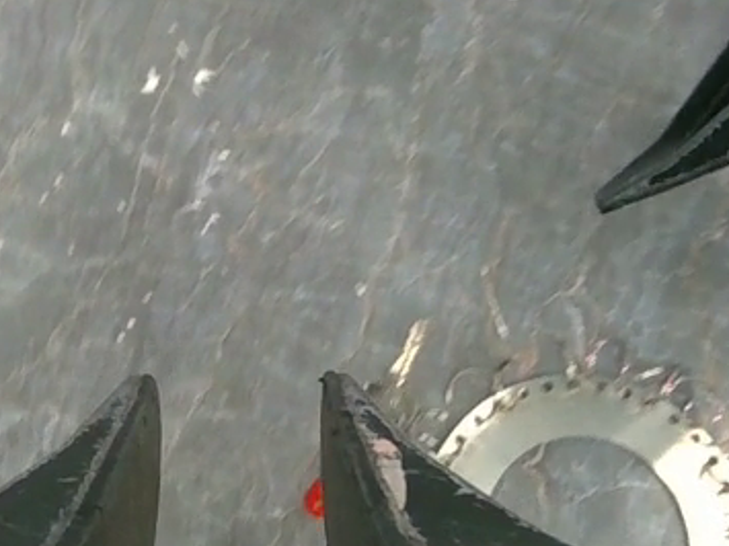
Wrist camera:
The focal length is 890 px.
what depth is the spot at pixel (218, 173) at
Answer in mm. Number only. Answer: 408
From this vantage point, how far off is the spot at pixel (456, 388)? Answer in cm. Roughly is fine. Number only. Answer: 39
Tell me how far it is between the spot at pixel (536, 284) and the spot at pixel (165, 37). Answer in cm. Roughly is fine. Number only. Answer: 21
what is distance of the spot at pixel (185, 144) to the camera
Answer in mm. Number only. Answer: 410
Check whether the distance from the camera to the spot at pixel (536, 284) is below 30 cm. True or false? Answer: false
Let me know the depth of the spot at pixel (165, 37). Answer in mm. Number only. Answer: 424
